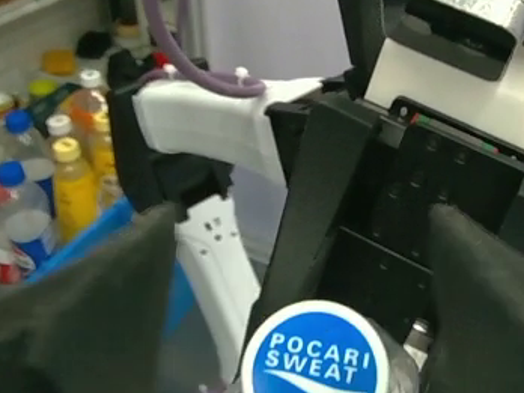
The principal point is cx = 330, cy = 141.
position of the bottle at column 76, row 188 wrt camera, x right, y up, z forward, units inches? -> -13.4, -2.5, 31.1
